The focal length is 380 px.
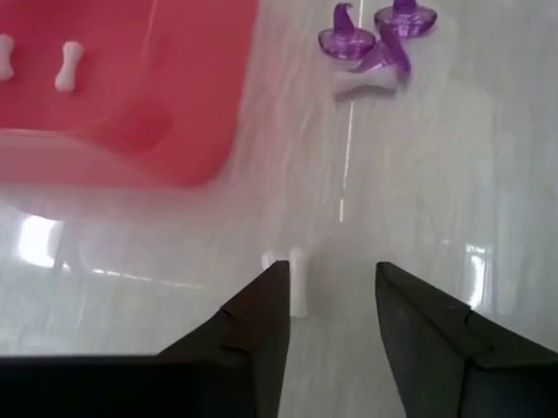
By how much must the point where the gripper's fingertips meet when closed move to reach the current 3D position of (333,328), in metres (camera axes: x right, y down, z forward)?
(0.003, 0.021, 0.021)

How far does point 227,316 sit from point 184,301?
82mm

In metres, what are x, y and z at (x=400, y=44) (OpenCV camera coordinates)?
(0.048, -0.065, 0.145)

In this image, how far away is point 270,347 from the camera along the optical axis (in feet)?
0.236

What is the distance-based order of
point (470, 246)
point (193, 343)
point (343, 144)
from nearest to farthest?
point (193, 343) < point (470, 246) < point (343, 144)

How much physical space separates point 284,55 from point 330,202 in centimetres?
7.0

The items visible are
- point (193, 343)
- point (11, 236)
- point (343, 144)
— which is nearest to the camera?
point (193, 343)

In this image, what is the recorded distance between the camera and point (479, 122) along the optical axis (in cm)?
13.3

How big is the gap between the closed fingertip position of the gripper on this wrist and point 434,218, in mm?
46

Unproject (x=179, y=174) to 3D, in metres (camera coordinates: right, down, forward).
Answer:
(-0.036, -0.012, 0.138)

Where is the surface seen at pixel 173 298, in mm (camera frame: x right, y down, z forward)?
(-41, 35, 149)

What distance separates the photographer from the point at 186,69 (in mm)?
114

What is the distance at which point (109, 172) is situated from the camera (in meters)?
0.136

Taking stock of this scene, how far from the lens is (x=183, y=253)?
0.502 feet

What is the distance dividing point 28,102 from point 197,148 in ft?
0.402

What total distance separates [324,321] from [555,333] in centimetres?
7.2

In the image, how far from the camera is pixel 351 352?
12.6cm

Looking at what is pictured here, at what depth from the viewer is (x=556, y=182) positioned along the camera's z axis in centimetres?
12.1

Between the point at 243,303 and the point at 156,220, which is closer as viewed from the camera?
the point at 243,303

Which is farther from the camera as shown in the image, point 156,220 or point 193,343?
point 156,220

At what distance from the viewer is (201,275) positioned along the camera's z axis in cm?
14.8

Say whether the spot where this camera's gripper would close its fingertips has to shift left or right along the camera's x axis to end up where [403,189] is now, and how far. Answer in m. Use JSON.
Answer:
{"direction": "right", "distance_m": 0.029}

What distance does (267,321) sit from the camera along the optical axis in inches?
2.75

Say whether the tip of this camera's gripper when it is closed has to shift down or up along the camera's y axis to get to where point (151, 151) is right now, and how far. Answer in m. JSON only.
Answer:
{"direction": "up", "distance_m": 0.037}

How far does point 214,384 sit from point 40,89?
0.686ft

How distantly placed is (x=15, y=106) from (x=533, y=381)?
238 millimetres
